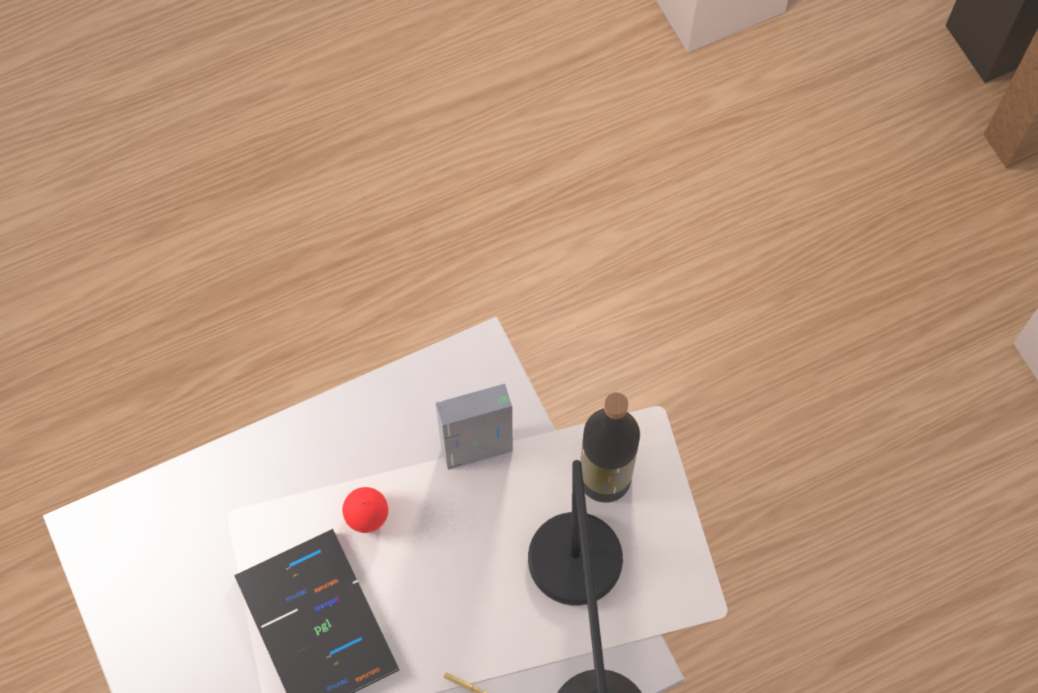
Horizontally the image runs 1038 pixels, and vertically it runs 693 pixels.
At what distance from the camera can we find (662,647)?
7.535ft

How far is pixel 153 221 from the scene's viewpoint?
3424 mm

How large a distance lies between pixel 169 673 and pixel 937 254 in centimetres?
185.0

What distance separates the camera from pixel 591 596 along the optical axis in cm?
202.9

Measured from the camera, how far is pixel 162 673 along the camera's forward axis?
2.283 m

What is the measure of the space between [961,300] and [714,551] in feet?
2.417

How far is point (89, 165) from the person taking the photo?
11.398ft

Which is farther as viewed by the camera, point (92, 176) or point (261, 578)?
point (92, 176)

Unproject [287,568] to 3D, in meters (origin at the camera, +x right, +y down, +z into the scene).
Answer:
(-0.324, 0.310, 2.324)

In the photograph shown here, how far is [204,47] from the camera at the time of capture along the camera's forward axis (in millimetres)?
3585

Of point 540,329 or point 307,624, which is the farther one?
point 540,329

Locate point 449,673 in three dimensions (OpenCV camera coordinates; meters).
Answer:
(-0.095, 0.448, 2.276)

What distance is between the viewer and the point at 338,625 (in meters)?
2.293

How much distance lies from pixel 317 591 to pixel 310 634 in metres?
0.060

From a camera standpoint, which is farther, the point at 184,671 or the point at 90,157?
the point at 90,157

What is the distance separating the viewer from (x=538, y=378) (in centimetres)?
329.0

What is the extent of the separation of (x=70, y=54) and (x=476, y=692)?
1936 millimetres
